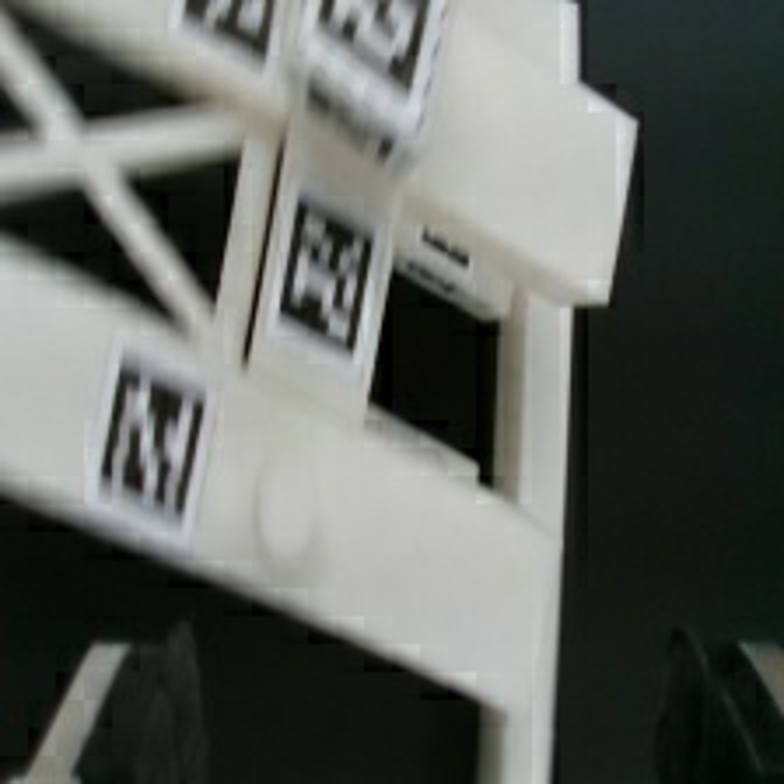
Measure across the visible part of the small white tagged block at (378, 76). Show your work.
Physical size: about 2.6 cm
Edge pixels: (298, 69), (430, 81)
Size in the image = sqrt((430 - 298)^2 + (81 - 69)^2) = 133 px
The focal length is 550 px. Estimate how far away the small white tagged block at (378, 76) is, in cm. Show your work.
Distance from the camera = focal length * physical size / size in the image = 550 * 2.6 / 133 = 10.8 cm
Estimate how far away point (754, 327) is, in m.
0.27
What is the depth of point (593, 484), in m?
0.26
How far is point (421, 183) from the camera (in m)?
0.14
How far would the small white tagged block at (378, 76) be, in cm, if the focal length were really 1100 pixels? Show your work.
Distance from the camera = focal length * physical size / size in the image = 1100 * 2.6 / 133 = 21.5 cm
